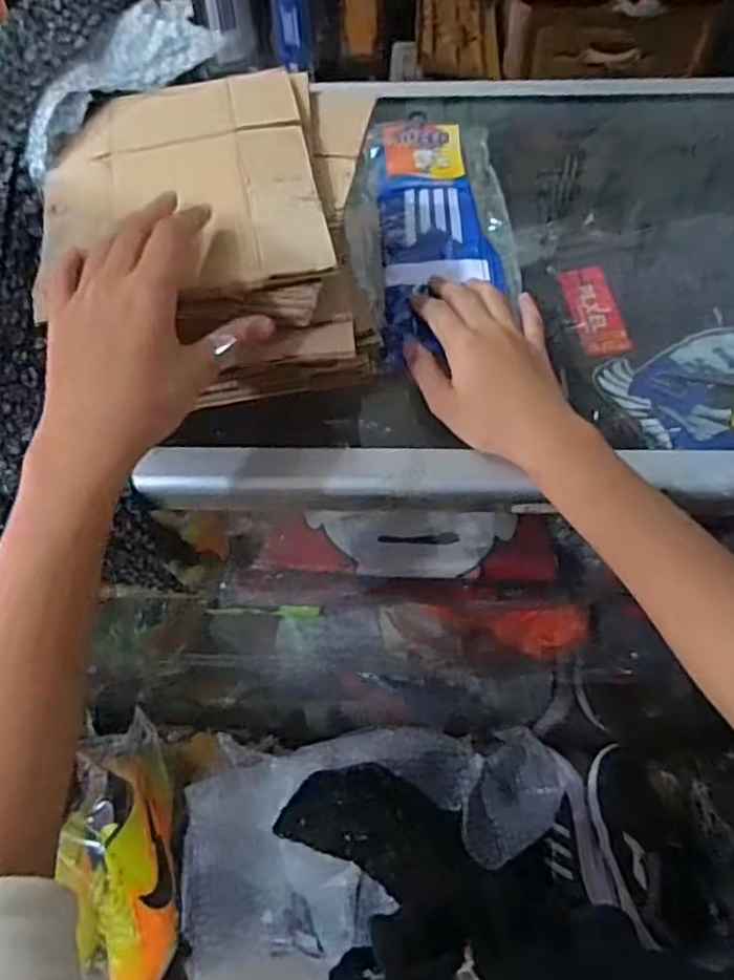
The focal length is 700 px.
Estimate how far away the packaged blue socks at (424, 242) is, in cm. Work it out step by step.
Opposite edges: (439, 122), (439, 355)
Physical span ≈ 17.7 cm
Apparent span = 355 - 122 = 233 px
Depth = focal length · physical span / apparent span = 700 · 17.7 / 233 = 53.2 cm
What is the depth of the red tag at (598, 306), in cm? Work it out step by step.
Opposite edges: (578, 269), (611, 356)
Physical span ≈ 8.2 cm
Apparent span = √((611 - 578)² + (356 - 269)²) = 93 px
Depth = focal length · physical span / apparent span = 700 · 8.2 / 93 = 61.7 cm
